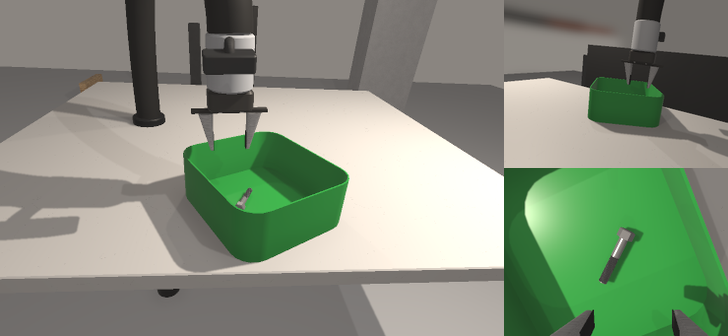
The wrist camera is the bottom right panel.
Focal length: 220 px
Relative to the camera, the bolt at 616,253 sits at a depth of 228 millimetres.
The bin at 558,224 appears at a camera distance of 246 millimetres.
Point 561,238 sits 248 millimetres from the camera.
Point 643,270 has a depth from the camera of 239 millimetres.
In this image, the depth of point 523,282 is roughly 262 millimetres.
